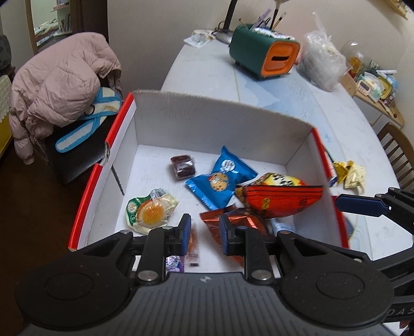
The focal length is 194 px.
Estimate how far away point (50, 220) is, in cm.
80.8
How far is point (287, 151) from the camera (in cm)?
31.1
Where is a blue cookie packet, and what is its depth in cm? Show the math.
Pixel: (220, 178)
Opposite edges: (200, 199), (241, 159)
Span in the image = √((241 - 200)² + (199 - 159)²) = 57 px
Real span ≈ 8.3 cm
Distance = focal length · real span / span in the image = 194 · 8.3 / 57 = 28.2 cm
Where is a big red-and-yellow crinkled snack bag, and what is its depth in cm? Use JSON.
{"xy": [279, 196], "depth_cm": 22.0}
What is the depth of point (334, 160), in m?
0.39
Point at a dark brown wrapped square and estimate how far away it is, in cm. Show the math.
Pixel: (182, 166)
Opposite edges: (180, 155), (187, 178)
Span in the image = √((187 - 180)² + (178 - 155)²) = 24 px
Real span ≈ 3.5 cm
Distance = focal length · real span / span in the image = 194 · 3.5 / 24 = 28.3 cm
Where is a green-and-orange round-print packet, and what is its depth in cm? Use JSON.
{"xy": [150, 209], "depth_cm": 22.2}
